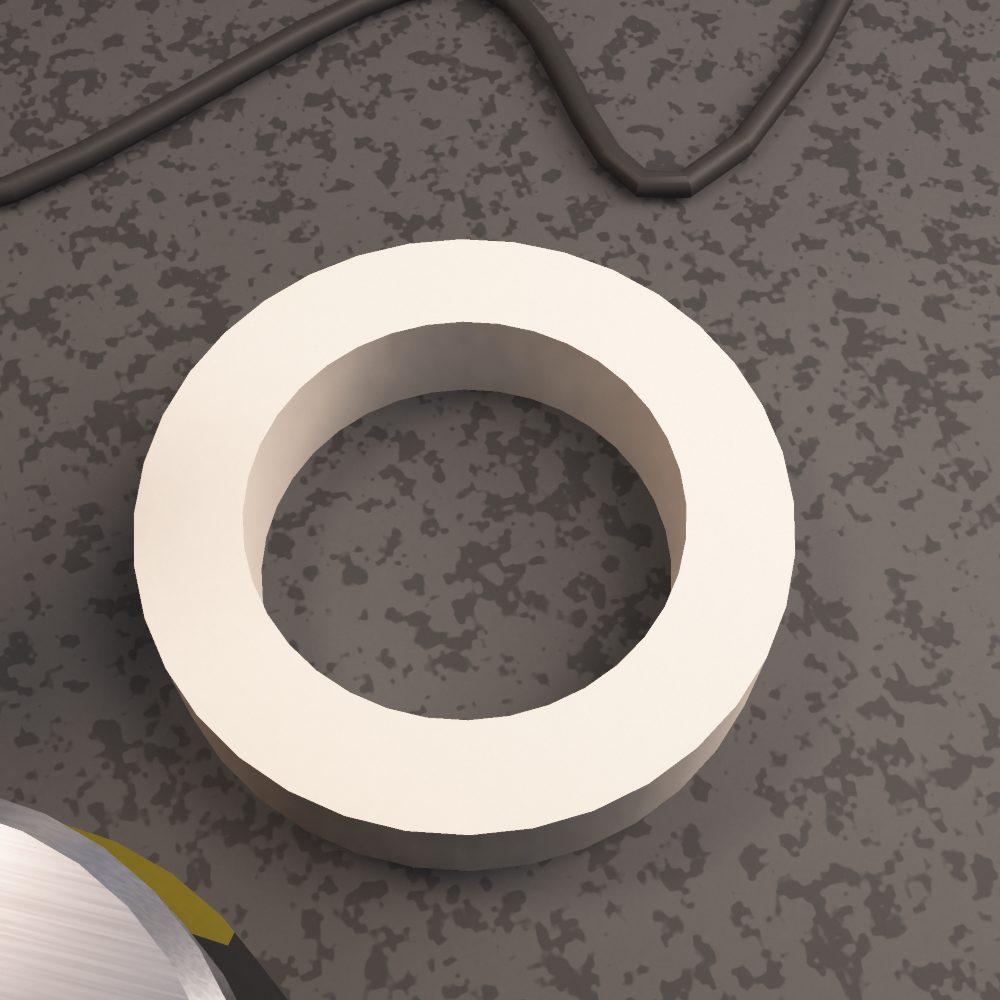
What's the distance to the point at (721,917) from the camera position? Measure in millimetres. 250mm
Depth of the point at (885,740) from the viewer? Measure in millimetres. 264mm
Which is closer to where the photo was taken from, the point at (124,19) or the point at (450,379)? The point at (450,379)
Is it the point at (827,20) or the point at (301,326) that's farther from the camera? The point at (827,20)
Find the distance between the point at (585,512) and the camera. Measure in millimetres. 284mm
